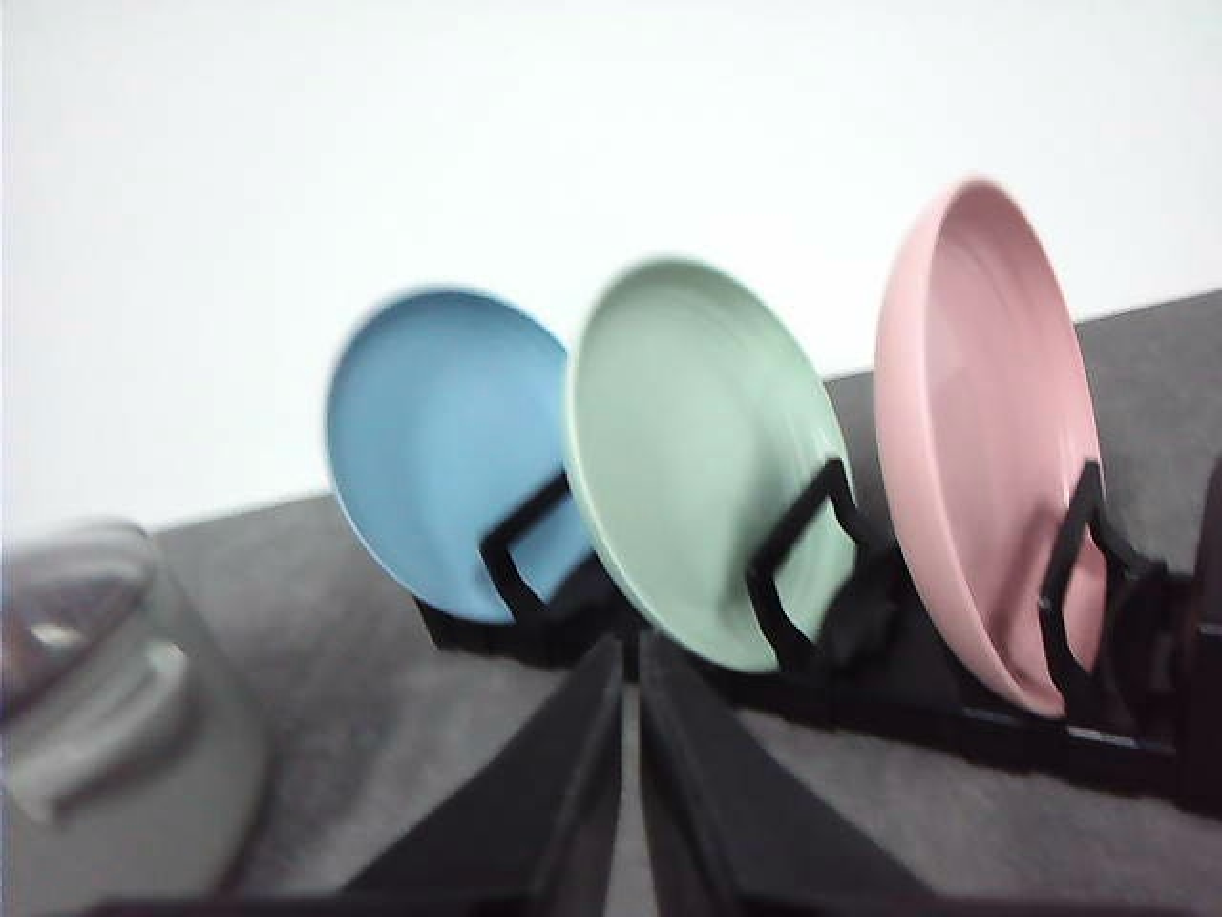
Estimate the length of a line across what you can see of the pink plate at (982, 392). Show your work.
True span ≈ 17.8 cm
Edges: (944, 195), (1035, 710)
Span in pixels = sqrt((1035 - 944)^2 + (710 - 195)^2) = 523 px
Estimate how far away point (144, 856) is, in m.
0.332
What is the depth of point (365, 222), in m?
0.732
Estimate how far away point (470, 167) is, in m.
0.702
